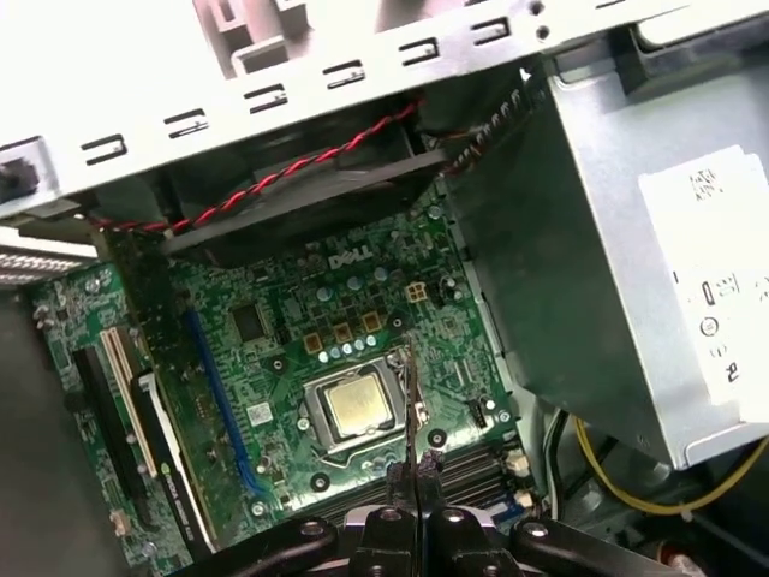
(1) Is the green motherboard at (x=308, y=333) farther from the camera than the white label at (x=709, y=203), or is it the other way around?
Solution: the green motherboard
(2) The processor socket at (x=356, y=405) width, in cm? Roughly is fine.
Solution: 6 centimeters
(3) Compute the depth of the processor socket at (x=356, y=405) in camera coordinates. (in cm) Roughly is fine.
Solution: 28 centimeters
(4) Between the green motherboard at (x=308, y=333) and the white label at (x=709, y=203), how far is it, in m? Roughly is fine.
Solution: 0.21 meters
